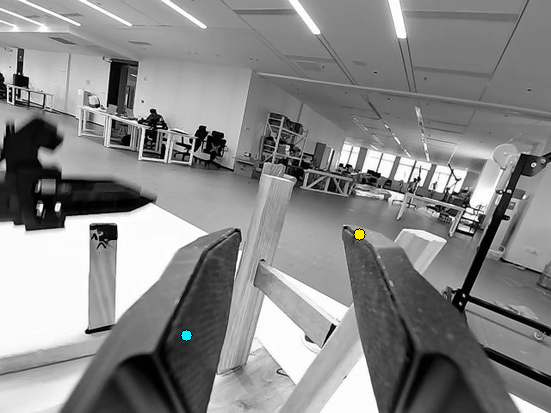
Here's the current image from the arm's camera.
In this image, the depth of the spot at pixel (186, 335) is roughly 0.060 meters.
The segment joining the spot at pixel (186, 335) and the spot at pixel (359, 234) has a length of 0.058 meters.
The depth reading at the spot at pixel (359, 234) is 0.085 meters.
